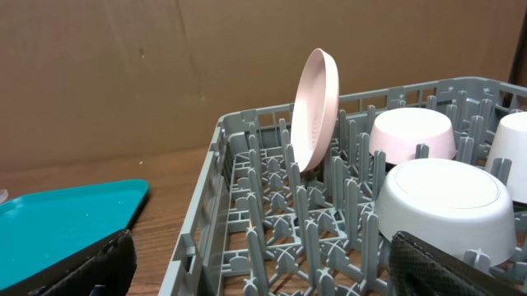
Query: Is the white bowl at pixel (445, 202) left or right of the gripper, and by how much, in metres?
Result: Right: 0.16 metres.
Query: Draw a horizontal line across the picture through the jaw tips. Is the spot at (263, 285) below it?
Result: Yes.
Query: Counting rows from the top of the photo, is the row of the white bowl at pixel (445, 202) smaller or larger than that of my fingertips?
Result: Smaller.
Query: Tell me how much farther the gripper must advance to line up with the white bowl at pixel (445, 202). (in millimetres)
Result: 114 millimetres.
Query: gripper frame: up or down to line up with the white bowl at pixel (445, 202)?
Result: Down.
